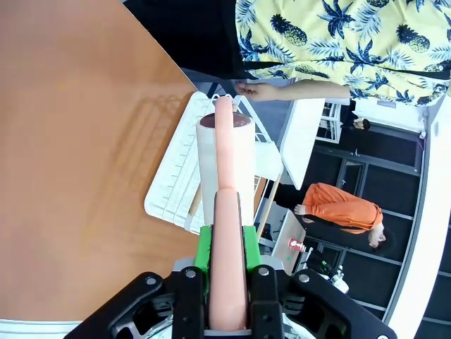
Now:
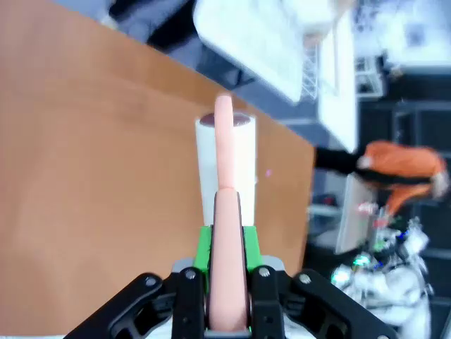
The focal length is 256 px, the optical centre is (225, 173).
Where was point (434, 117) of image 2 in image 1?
[383, 175]
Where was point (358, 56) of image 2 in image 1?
[326, 101]
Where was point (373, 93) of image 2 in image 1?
[330, 139]
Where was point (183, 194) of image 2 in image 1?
[142, 192]
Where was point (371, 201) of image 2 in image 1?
[303, 238]
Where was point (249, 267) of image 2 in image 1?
on the gripper
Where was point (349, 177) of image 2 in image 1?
[288, 212]
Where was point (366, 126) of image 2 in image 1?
[313, 167]
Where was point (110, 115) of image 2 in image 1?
[95, 90]
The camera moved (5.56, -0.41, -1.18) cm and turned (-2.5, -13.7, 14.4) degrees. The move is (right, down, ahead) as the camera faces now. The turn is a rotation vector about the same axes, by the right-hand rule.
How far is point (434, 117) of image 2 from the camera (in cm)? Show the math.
Match in image 1: (383, 175)
Lens distortion: too large to triangulate
Estimated depth ~ 353.0 cm
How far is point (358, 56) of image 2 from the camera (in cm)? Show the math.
Match in image 1: (326, 101)
Lens distortion: too large to triangulate
Estimated depth ~ 324.5 cm
